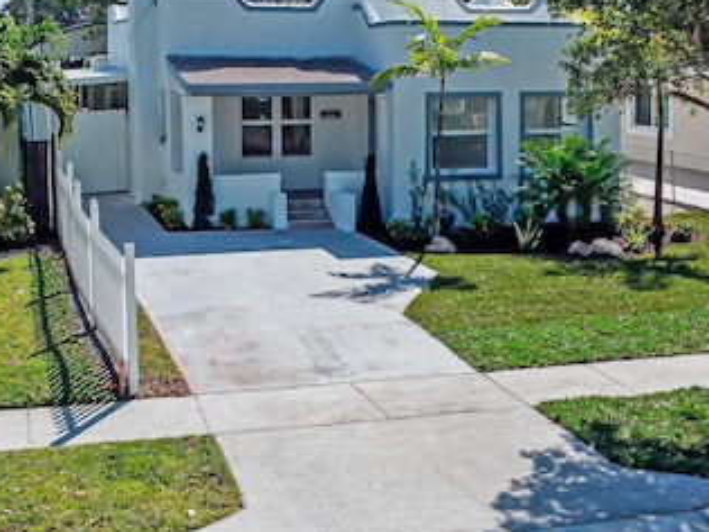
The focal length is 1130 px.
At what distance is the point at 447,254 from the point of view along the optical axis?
57.5 feet

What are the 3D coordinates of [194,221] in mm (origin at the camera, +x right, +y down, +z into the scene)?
(-2843, -797, 19948)

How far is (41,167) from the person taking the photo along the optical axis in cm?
1940

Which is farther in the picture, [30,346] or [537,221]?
[537,221]

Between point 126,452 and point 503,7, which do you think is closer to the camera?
point 126,452

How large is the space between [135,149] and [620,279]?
1181cm

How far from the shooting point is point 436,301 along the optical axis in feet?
45.0

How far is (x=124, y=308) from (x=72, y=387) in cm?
81

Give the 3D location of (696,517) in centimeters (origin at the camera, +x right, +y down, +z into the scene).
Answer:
(220, 162, 738)

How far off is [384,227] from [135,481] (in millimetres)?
12474

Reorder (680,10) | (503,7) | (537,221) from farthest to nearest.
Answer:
(503,7), (537,221), (680,10)

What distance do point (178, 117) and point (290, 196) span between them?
2708mm

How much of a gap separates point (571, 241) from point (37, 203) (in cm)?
911

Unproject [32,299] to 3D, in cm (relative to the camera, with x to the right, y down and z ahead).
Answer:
(-384, 40, 1341)

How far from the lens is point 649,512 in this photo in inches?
292

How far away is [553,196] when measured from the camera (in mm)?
18433

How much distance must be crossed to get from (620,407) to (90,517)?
4636 millimetres

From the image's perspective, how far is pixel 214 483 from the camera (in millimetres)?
7723

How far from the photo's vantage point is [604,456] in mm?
8406

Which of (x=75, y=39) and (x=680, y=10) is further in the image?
(x=75, y=39)

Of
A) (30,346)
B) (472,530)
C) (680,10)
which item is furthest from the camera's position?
(30,346)

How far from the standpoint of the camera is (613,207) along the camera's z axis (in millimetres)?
18960

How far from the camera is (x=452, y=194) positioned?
1987cm
